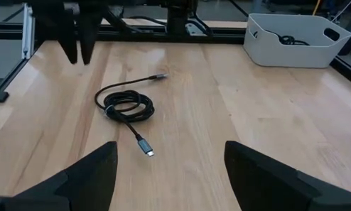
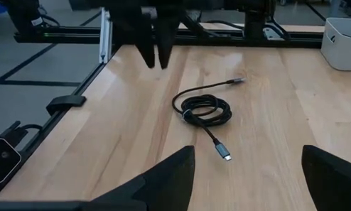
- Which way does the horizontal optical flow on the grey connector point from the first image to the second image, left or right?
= right
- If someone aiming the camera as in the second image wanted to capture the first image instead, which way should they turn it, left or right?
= right
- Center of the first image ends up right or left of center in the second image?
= right
